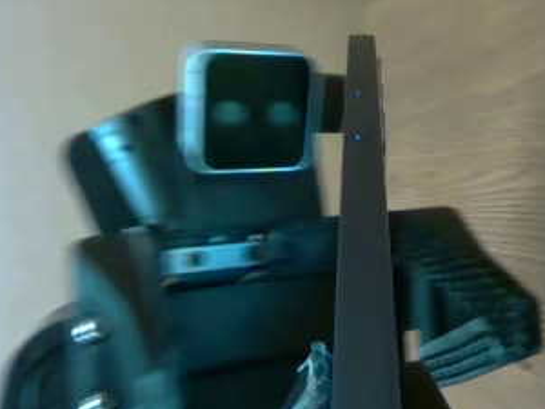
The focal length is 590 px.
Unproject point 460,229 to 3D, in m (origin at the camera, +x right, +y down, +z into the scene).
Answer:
(0.067, 0.009, 0.204)

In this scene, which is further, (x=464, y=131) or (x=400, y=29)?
(x=400, y=29)

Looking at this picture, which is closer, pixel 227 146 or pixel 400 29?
pixel 227 146

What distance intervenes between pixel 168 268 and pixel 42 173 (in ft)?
2.183

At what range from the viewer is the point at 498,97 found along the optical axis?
53.6 centimetres

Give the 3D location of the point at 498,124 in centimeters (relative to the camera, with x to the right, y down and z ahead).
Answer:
(21.7, -7.7, 53.9)

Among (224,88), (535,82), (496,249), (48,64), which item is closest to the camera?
(224,88)

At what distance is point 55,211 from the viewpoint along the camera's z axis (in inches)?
32.69

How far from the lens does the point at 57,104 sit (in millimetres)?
826

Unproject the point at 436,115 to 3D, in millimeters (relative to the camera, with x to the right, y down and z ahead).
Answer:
(189, -103, 657)

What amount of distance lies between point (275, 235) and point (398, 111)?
1.895 feet

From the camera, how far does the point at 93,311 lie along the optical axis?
18.0 cm

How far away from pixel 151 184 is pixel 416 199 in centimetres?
50.3

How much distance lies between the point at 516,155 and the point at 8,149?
2.068 feet

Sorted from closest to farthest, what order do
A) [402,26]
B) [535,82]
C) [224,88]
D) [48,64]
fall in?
[224,88] → [535,82] → [402,26] → [48,64]

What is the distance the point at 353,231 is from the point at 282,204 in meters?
0.146

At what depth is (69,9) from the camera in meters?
0.823

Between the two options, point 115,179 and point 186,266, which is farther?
point 115,179

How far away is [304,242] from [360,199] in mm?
120

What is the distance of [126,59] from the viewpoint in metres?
0.844

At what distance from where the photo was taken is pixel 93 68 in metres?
0.835

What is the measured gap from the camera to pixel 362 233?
8.9cm

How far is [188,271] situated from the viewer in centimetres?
21.4
